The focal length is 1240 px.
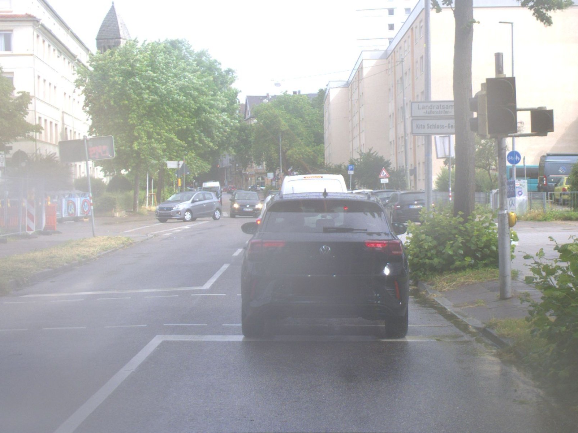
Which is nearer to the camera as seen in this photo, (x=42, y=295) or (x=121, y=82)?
(x=42, y=295)

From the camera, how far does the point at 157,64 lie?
78.5 meters

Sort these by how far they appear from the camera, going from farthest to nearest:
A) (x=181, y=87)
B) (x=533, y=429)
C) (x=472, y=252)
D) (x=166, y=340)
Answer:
1. (x=181, y=87)
2. (x=472, y=252)
3. (x=166, y=340)
4. (x=533, y=429)

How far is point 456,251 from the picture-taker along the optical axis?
19.9 m

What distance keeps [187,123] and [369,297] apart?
63959 mm

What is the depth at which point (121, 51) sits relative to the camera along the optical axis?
76860 millimetres

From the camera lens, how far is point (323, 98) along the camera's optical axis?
26.6m

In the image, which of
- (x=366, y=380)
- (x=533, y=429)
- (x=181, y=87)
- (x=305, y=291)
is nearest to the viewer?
(x=533, y=429)

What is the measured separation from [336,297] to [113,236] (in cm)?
2686

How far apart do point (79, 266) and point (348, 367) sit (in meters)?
15.6

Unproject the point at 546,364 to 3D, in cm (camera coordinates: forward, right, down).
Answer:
(1008, 210, 121)

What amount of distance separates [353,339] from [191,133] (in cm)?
6612

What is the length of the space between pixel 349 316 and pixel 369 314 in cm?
20

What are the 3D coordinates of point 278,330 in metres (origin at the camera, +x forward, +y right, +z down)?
(12.45, -0.11, 1.14)

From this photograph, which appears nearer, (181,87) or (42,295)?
(42,295)

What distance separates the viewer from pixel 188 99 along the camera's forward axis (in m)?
74.7

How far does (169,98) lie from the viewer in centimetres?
7437

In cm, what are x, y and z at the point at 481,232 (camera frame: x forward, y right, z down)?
(2022, 314, 26)

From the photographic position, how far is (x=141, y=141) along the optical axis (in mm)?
76085

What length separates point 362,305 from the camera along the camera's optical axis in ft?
40.4

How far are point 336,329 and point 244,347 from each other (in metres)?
0.95

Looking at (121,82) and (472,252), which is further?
(121,82)

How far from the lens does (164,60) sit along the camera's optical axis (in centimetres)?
7744
